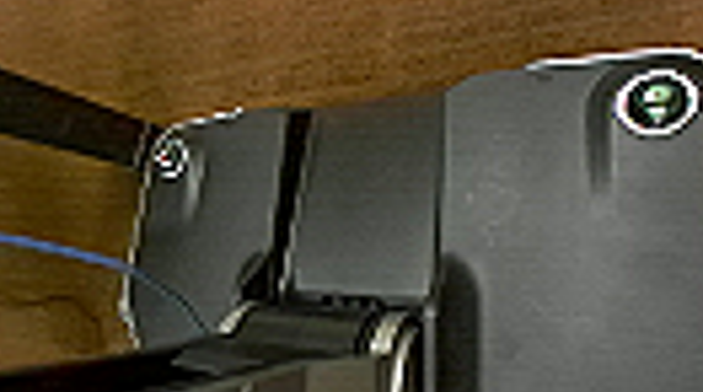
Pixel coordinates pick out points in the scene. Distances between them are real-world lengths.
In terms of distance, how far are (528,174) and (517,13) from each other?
0.381m

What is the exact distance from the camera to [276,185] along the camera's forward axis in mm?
569

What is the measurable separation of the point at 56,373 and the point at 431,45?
67.3cm

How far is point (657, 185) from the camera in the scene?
0.405 m

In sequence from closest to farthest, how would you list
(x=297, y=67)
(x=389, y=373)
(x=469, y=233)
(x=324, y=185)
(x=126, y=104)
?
(x=389, y=373)
(x=469, y=233)
(x=324, y=185)
(x=297, y=67)
(x=126, y=104)

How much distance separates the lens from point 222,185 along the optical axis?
607 mm

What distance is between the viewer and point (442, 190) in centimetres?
47.4

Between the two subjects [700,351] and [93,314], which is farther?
[93,314]

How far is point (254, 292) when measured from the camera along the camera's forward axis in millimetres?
533

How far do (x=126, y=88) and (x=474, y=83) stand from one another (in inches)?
32.30

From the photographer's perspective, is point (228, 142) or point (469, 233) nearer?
point (469, 233)

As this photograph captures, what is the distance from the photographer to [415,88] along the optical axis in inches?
30.97

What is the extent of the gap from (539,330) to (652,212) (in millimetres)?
131

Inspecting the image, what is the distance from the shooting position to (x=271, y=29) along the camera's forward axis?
0.890m

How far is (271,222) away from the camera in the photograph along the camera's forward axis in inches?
21.92

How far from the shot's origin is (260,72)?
0.882m

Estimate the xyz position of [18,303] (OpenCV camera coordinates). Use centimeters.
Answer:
(-76.3, 24.7, 106.9)

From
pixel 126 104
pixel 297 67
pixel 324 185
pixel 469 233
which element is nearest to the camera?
pixel 469 233

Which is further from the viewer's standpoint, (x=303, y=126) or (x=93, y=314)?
(x=93, y=314)

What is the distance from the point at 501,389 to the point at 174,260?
1.360ft

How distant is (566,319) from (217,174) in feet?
1.398

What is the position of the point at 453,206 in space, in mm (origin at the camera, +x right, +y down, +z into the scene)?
(96, 10, 464)

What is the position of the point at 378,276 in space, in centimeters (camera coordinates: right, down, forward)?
(2.8, 8.5, 51.0)
